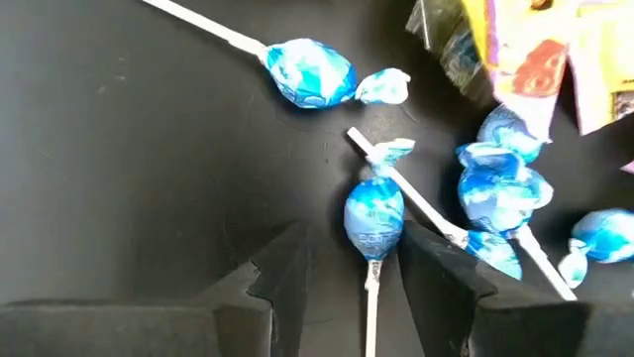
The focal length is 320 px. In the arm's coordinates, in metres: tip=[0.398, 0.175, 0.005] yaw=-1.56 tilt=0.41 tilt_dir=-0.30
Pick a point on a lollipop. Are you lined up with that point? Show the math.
Lollipop: pixel (373, 218)
Spot straight below the gripper: (352, 234)
Gap right in the picture ≈ 0.003 m
Gap up in the picture ≈ 0.007 m
Picture right, in the arm's axes = (cos(yaw), sin(yaw)) = (cos(-1.56), sin(-1.56)) = (0.011, -1.000)
Picture up, in the arm's axes = (-sin(yaw), cos(yaw)) = (1.000, 0.011)
Move = gap right × picture right + gap up × picture up = 0.003 × (0.011, -1.000) + 0.007 × (1.000, 0.011) = (0.007, -0.003) m
New position = tip + move = (0.398, 0.175) + (0.007, -0.003) = (0.405, 0.172) m
Distance to move = √(0.007² + (-0.003)²) = 0.008 m
Lined up (within 0.02 m)? 0.008 < 0.02, so yes
